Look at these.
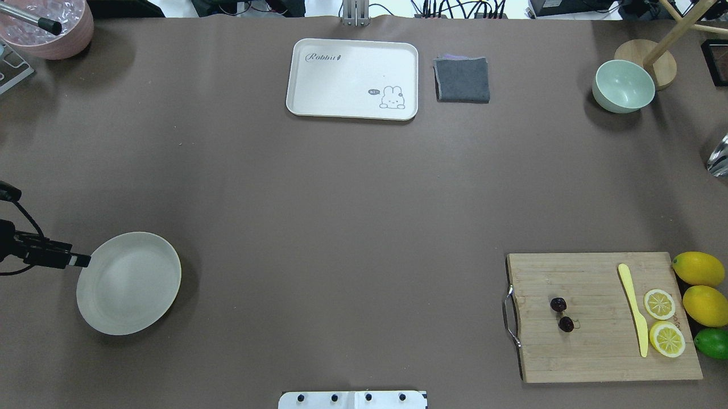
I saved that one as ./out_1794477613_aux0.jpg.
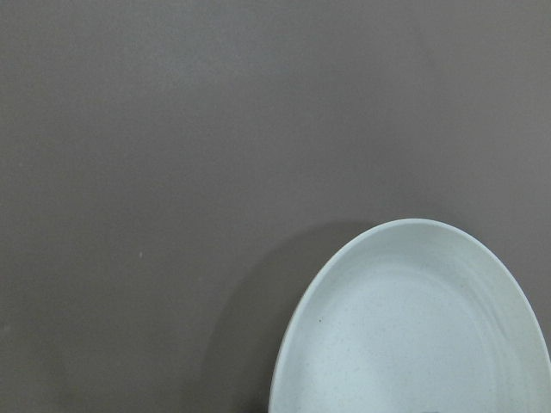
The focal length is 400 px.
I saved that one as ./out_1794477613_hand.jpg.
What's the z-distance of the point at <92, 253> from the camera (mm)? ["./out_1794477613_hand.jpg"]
175
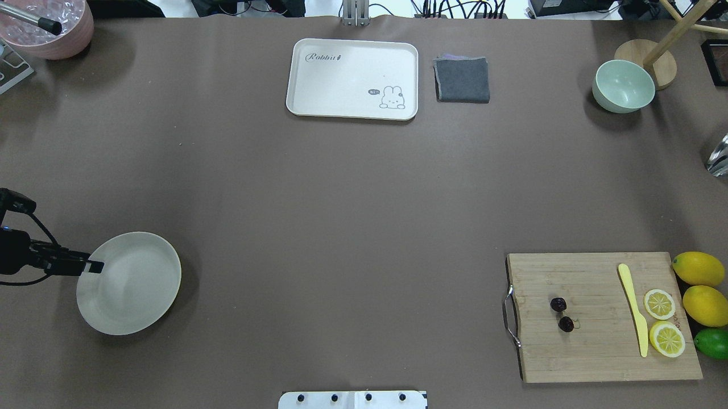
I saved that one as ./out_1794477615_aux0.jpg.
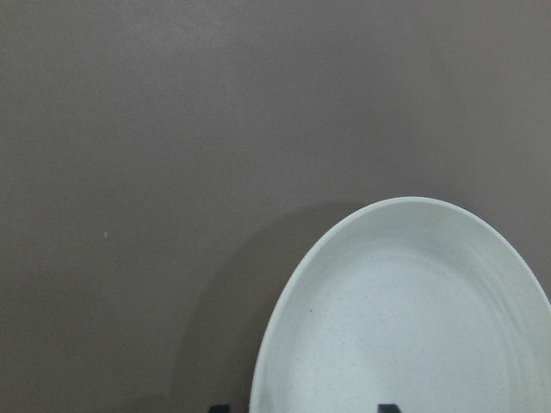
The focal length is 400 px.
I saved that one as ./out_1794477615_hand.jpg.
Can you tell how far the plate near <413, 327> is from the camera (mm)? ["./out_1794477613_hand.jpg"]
239
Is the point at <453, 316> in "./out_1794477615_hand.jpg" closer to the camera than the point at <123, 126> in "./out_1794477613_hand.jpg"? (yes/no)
no
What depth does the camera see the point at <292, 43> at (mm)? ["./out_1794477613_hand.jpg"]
248
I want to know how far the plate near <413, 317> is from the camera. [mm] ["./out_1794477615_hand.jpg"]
219
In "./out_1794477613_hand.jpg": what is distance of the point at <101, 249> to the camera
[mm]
177
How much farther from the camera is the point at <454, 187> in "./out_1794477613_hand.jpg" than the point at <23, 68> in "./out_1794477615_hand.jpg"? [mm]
124
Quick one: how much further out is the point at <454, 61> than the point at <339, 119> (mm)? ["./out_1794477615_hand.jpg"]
59
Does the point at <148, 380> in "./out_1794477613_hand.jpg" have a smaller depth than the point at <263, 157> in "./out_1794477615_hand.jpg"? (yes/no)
yes
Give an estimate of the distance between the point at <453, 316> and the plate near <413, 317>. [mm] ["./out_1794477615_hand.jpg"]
30
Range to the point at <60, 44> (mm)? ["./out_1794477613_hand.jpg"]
187
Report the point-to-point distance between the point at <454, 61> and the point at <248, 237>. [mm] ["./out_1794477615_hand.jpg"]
213
